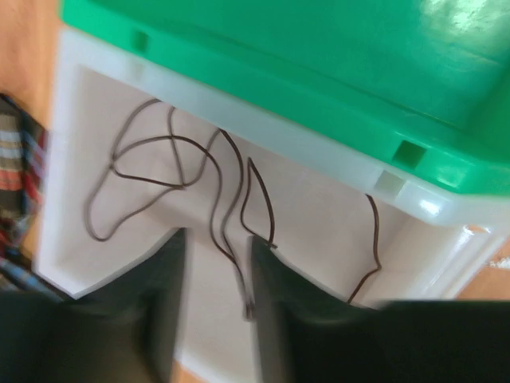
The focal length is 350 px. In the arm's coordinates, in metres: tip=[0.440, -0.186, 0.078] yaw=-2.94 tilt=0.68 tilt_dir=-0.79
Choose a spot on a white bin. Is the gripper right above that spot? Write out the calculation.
White bin: at (78, 263)
Where the gripper would land: (259, 199)
Gap right in the picture ≈ -0.073 m
Gap up in the picture ≈ -0.026 m
Picture right, in the arm's axes = (cos(yaw), sin(yaw)) = (cos(-2.94), sin(-2.94)) = (-0.980, -0.200)
Picture up, in the arm's axes = (-sin(yaw), cos(yaw)) = (0.200, -0.980)
Move = gap right * picture right + gap up * picture up = -0.073 * (-0.980, -0.200) + (-0.026) * (0.200, -0.980) = (0.066, 0.040) m
Target = tip + move = (0.440, -0.186) + (0.066, 0.040) = (0.506, -0.146) m
Distance to move = sqrt(0.066^2 + 0.040^2) = 0.077 m
Lined up (within 0.02 m)? 0.077 >= 0.02, so no
